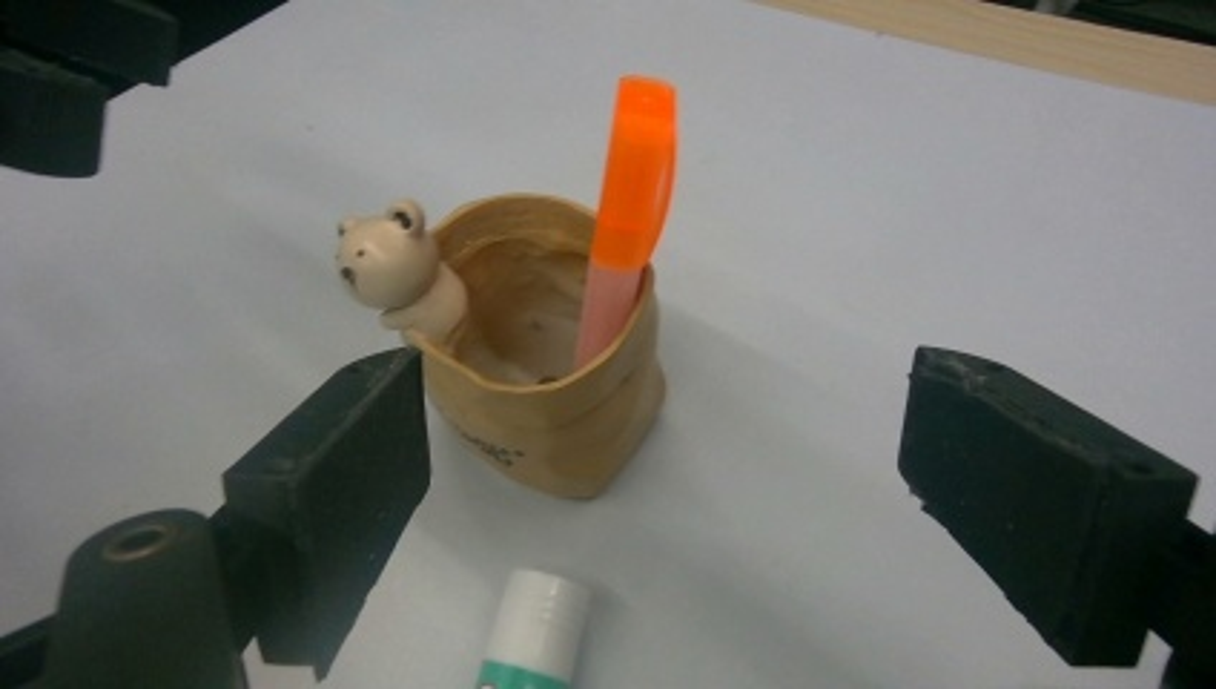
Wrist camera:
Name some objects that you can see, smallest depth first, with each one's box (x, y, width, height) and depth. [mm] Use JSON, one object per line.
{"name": "orange highlighter", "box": [574, 75, 103, 292], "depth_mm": 141}
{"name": "white and green tube", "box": [476, 568, 115, 121], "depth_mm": 174}
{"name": "brown bear pencil cup", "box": [338, 195, 327, 302], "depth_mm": 219}

